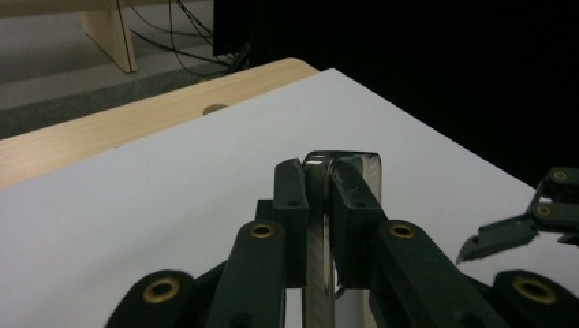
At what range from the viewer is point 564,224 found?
0.156 m

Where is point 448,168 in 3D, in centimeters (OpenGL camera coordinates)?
(22.0, -0.7, -40.3)

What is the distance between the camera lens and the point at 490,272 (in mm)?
301

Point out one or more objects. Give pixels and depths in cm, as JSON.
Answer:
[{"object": "case", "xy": [321, 226], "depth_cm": 9.8}]

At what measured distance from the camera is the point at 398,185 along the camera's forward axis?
368mm

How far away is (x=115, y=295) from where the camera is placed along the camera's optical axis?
0.228m

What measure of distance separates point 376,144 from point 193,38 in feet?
5.975

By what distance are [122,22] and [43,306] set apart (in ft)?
4.904

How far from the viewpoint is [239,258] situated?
0.060 m

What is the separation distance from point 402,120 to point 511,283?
0.440 metres

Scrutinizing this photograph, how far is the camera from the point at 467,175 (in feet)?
1.314

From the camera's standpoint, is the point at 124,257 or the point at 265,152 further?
the point at 265,152

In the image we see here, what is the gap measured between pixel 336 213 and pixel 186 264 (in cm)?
20.9

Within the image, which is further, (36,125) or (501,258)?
(36,125)

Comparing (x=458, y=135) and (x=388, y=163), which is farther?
(x=458, y=135)

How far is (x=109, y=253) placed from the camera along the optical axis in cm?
25.0

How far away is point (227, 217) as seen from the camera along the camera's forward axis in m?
0.295

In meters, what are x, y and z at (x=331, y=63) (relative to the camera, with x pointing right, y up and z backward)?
(0.175, 0.406, -1.199)
